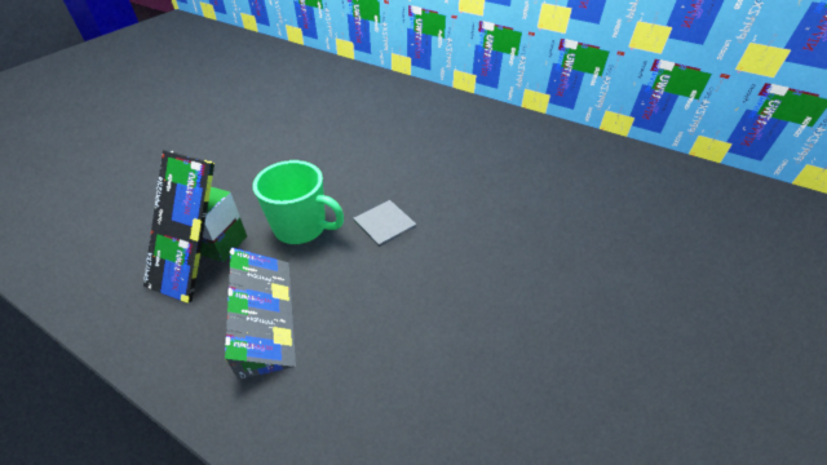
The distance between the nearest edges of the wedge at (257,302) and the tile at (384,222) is 10.9 cm.
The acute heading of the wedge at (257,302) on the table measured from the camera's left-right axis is 76°.
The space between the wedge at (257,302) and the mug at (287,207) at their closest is 3.3 cm.
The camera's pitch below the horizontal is 46°.
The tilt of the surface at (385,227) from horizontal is 0°.
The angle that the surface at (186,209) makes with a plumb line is 39°.
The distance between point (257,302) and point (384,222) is 20.2 cm.
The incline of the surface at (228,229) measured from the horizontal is 90°.
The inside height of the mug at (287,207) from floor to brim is 7.6 cm.
